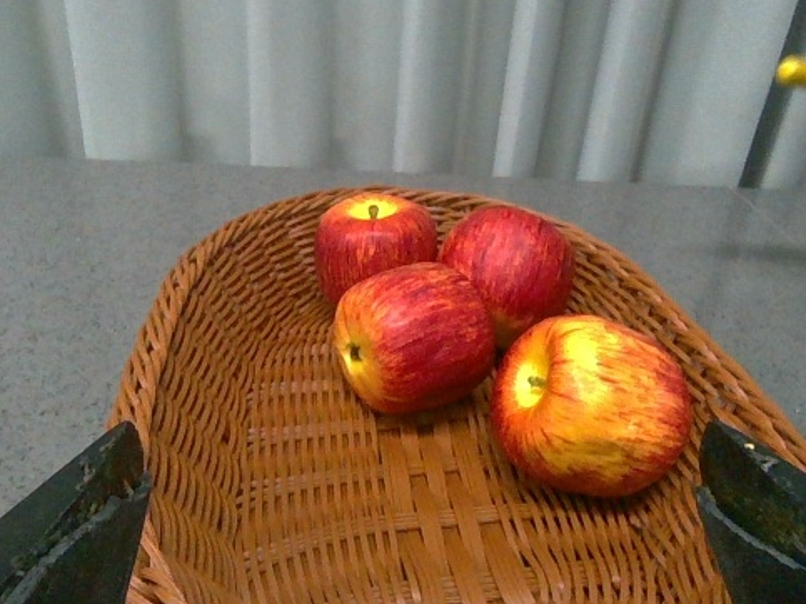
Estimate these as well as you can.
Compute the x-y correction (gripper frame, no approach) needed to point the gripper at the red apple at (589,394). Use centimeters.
7.5 cm to the right and 8.3 cm down.
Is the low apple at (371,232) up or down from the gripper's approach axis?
Down.
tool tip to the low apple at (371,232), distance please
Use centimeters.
24.1 cm.
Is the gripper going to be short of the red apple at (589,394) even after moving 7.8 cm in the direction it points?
Yes.
